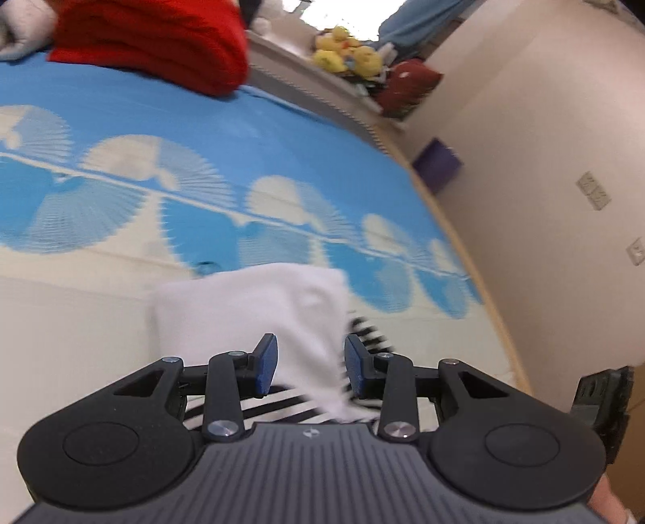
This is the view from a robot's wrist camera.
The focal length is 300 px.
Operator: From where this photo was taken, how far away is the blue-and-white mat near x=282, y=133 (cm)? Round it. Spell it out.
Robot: Seventy-eight centimetres
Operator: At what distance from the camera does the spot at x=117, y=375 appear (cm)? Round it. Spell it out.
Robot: Twenty-three centimetres
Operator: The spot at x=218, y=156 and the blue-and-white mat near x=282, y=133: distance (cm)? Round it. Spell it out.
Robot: Thirty centimetres
